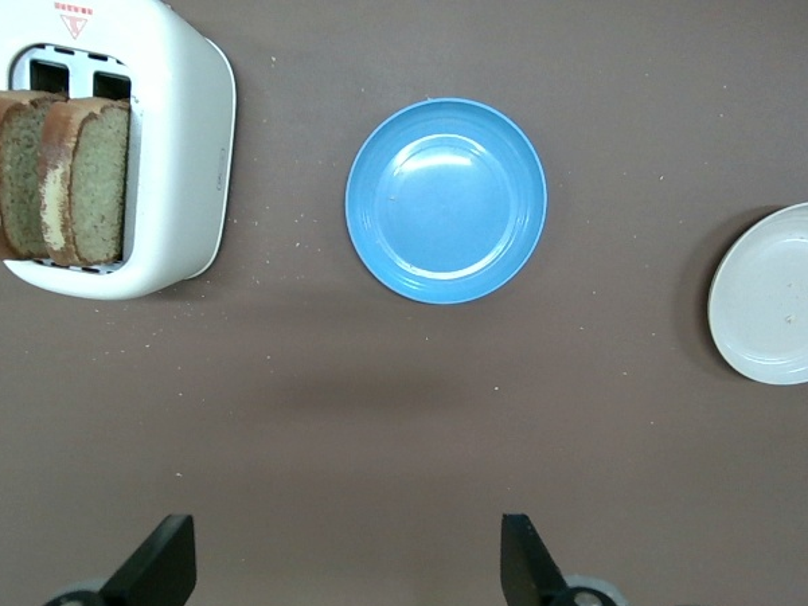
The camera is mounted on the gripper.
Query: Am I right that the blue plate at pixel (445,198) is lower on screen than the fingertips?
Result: no
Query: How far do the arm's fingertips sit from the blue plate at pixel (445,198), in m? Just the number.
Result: 0.418
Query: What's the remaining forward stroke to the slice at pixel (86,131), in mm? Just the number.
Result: 157
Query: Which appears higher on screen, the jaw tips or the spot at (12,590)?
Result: the jaw tips
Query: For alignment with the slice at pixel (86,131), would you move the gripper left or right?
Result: left
